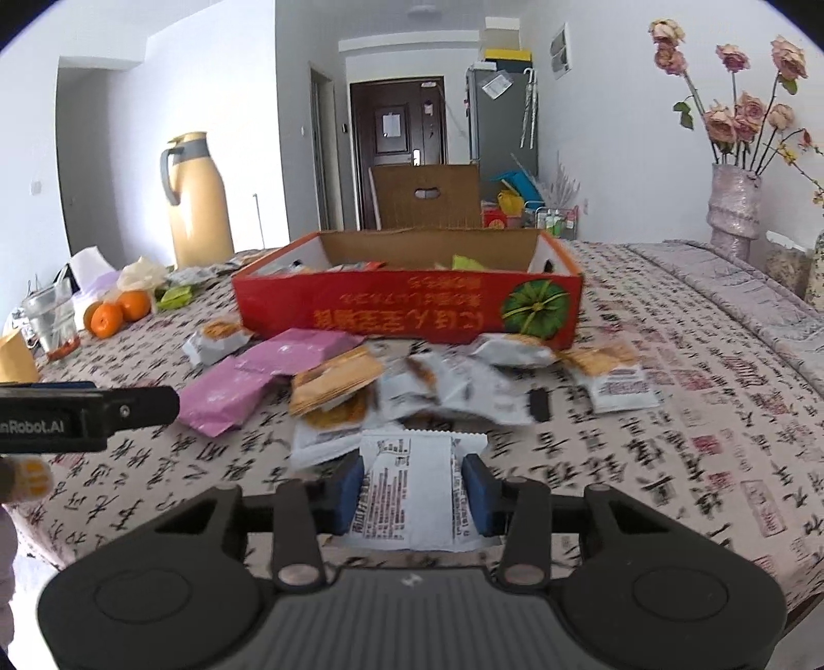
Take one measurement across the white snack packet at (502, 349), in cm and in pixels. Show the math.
Physical size ≈ 6.2 cm
Endpoints: (471, 347), (554, 354)
Size in pixels = sqrt((554 - 471)^2 + (354 - 347)^2) = 83 px
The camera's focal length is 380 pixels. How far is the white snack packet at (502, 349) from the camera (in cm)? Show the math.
Distance from the camera = focal length * physical size / size in pixels = 380 * 6.2 / 83 = 28.4 cm
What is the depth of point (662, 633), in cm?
3.6
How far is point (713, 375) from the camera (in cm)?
27.0
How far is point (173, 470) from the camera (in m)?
0.21
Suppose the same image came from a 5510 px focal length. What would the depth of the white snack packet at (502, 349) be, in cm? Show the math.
Distance from the camera = focal length * physical size / size in pixels = 5510 * 6.2 / 83 = 411.6 cm
